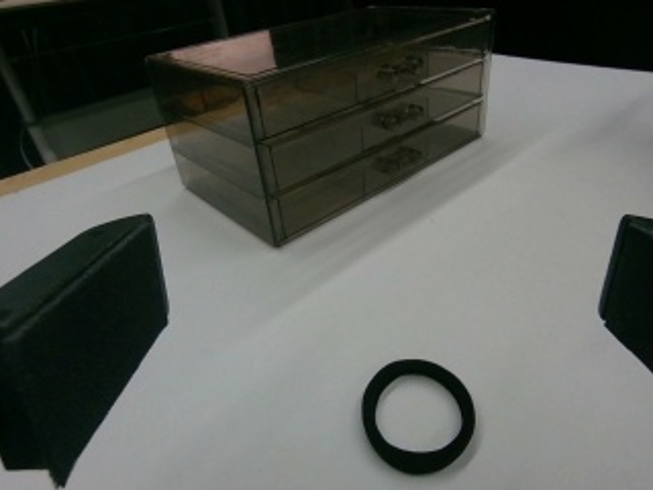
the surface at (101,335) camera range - 7.2 centimetres
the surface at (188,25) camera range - 171.1 centimetres
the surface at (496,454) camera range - 16.2 centimetres
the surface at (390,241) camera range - 28.3 centimetres
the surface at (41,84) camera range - 151.0 centimetres
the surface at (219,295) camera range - 25.8 centimetres
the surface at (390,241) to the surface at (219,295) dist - 11.0 centimetres
